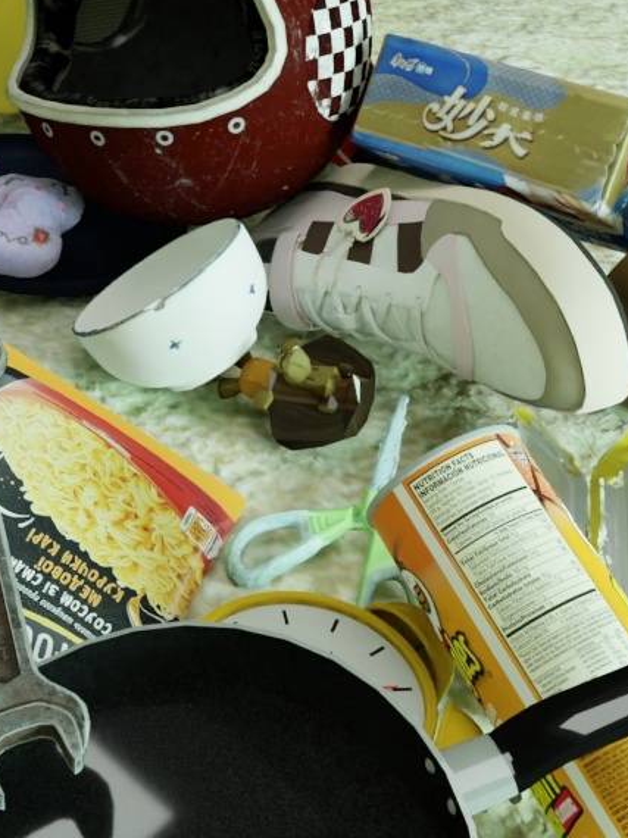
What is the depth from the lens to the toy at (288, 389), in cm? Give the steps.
Opposite edges: (218, 389), (375, 389)
Real span across the line of sight ≈ 8.8 cm
Span in the image = 375 − 218 = 157 px
Focal length ≈ 1350 px
Distance from the camera = focal length × real span / span in the image = 1350 × 8.8 / 157 = 75.7 cm
